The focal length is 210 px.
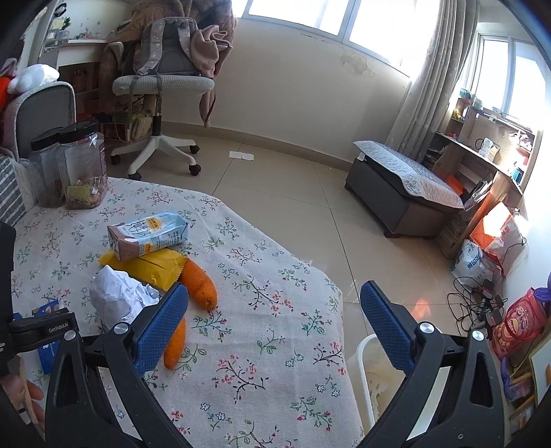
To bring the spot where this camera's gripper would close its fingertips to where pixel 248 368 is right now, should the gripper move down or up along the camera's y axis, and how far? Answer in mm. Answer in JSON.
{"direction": "down", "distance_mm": 114}

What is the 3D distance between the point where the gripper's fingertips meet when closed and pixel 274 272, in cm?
19.1

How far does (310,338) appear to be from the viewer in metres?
0.228

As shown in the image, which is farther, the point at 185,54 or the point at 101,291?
the point at 185,54

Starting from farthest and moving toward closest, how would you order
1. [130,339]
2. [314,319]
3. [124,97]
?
[124,97]
[314,319]
[130,339]

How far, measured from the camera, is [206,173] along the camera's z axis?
3.533 feet

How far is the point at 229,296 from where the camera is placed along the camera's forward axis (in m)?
0.259

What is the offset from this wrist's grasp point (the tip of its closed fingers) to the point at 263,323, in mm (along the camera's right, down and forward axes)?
(-16, 81, 107)

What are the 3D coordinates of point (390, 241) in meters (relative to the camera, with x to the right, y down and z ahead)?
(0.607, 0.084, 1.009)

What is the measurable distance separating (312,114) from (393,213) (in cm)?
101.0

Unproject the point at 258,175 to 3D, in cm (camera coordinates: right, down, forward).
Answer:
(-9.9, -28.4, 119.5)

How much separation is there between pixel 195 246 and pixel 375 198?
1.077 metres

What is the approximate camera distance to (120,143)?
1149mm

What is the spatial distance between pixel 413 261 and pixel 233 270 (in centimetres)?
99.3

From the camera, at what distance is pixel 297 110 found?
148.2 cm

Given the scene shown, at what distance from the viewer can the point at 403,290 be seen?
2.406ft

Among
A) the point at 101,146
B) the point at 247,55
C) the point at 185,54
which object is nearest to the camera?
the point at 101,146

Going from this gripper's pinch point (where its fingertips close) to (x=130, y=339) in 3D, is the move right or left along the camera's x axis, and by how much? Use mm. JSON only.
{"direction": "left", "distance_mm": 56}

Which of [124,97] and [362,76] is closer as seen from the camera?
[124,97]

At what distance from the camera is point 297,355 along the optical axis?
0.207 metres

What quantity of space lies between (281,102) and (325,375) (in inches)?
66.14

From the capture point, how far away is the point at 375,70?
1.220m

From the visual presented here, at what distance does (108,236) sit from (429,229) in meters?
1.461

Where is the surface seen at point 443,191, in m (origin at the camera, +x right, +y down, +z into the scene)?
(0.914, -0.186, 0.885)

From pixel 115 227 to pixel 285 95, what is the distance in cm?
157.5

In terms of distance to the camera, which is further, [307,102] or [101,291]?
[307,102]

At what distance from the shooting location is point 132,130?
1.224m
